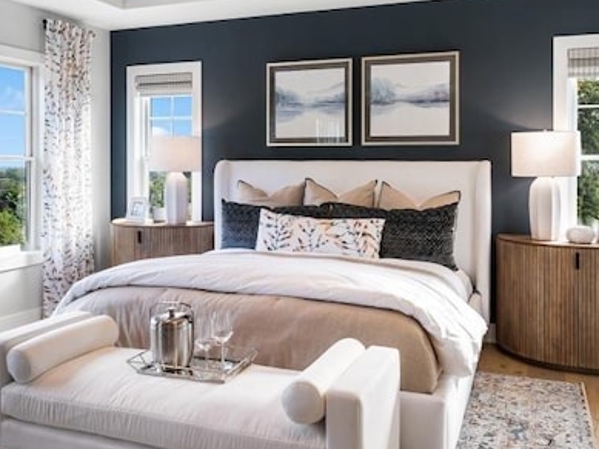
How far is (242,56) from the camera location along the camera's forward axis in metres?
5.14

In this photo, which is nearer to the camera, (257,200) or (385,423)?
(385,423)

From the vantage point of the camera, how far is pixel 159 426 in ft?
7.15

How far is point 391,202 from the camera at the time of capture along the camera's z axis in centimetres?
433

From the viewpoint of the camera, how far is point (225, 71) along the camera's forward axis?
17.1ft

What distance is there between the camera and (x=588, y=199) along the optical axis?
4344 mm

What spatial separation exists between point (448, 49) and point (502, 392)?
2410 millimetres

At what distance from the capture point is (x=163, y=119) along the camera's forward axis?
556cm

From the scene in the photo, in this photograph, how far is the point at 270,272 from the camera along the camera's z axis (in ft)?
9.97

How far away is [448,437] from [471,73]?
111 inches

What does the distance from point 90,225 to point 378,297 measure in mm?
3411

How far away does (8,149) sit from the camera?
4756 millimetres

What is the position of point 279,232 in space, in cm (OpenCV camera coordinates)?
(-13, 5, 403)

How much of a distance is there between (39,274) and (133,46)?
6.97 feet

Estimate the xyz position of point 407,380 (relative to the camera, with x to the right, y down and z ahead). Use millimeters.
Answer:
(427, 618, 2531)

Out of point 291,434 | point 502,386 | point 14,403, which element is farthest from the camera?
point 502,386

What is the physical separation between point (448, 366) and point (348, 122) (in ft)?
8.67

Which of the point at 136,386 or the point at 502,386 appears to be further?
the point at 502,386

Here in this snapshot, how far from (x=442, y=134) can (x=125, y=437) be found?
10.5ft

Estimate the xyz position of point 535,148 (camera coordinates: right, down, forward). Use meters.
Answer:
(1.50, -0.49, 4.02)

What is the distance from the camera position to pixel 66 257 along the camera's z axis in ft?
16.7

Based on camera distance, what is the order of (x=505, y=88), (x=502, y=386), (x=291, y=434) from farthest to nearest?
(x=505, y=88) > (x=502, y=386) > (x=291, y=434)
